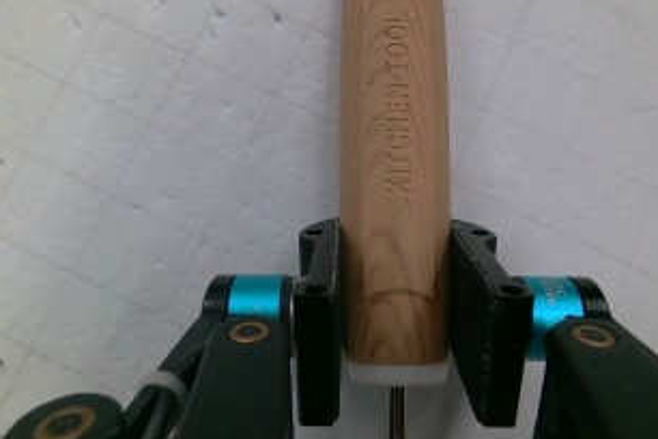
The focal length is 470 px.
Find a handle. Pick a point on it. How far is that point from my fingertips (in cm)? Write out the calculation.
Where the fingertips would meet: at (388, 267), depth ≈ 11.4 cm
Handle: at (394, 209), depth ≈ 8.5 cm
Forward = object depth − fingertip depth = 8.5 − 11.4 = -2.9 cm
Right of the fingertips ≈ -0.1 cm
Down from the fingertips ≈ -1.2 cm
Total distance = √(forward² + right² + down²) = √((-2.9)² + (-0.1)² + (-1.2)²) = 3.1 cm
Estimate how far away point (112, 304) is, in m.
0.108
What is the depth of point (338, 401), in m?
0.078
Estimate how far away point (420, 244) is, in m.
0.085
